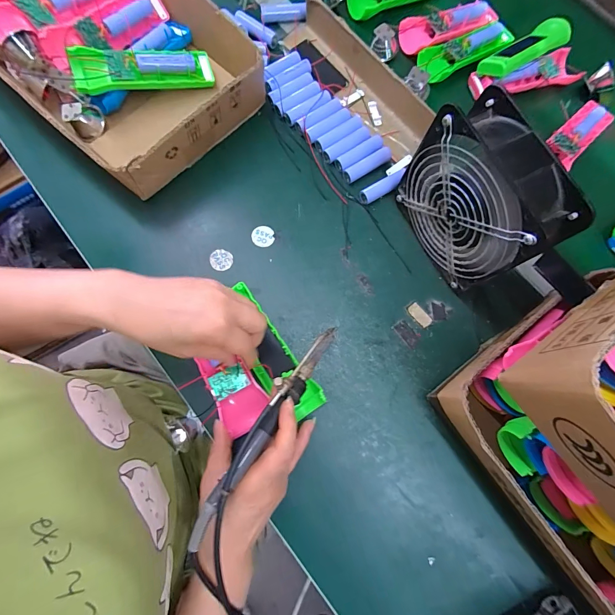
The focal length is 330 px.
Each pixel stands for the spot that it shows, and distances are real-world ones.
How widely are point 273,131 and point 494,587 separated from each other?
1.858 feet

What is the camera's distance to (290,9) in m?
0.47

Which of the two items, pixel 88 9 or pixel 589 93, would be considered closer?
pixel 88 9

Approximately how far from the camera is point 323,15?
0.44 m

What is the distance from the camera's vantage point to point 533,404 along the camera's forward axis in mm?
215

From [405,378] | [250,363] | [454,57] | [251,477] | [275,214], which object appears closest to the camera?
[251,477]

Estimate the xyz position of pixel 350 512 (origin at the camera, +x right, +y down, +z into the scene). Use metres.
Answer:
(0.043, 0.205, 0.332)

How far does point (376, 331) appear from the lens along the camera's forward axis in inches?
14.94

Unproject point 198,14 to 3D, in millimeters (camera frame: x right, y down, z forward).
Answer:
(-133, -356, 404)

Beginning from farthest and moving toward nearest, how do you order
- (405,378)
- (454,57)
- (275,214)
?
(454,57)
(275,214)
(405,378)

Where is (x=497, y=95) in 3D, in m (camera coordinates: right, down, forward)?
(0.163, -0.182, 0.285)

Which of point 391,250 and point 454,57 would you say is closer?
point 391,250

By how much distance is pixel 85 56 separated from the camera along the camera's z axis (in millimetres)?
373

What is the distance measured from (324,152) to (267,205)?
0.10 meters

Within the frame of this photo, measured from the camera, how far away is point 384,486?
0.34 metres

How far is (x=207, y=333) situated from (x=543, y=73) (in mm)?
561

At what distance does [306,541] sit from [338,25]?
59.5 cm

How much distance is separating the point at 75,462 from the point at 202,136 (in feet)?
1.13

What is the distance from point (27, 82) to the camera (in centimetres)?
40.0

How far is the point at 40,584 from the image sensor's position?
155 millimetres

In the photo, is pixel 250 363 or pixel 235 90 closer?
pixel 250 363

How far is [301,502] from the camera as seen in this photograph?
1.079ft

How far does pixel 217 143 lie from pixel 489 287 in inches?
15.16
